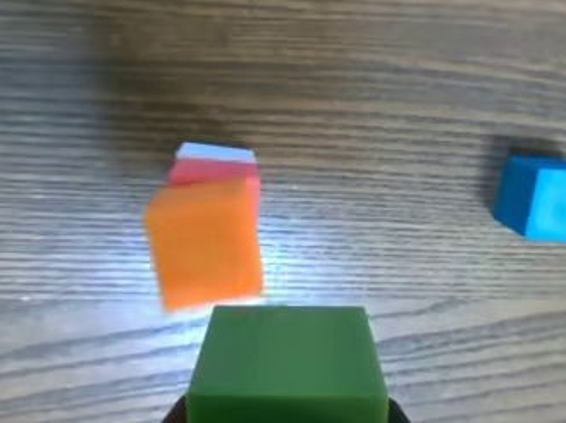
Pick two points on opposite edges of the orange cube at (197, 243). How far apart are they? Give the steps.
Actual size: about 2.6 cm
Edge pixels: (152, 252), (257, 233)
Size in pixels = sqrt((257 - 152)^2 + (252 - 233)^2) = 107 px
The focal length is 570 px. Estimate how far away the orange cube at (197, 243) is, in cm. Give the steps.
Distance from the camera = focal length * actual size / size in pixels = 570 * 2.6 / 107 = 13.9 cm
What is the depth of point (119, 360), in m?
0.23
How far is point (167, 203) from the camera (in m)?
0.14
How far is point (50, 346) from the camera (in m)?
0.23
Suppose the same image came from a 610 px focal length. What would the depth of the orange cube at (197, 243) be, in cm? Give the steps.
Distance from the camera = focal length * actual size / size in pixels = 610 * 2.6 / 107 = 14.8 cm
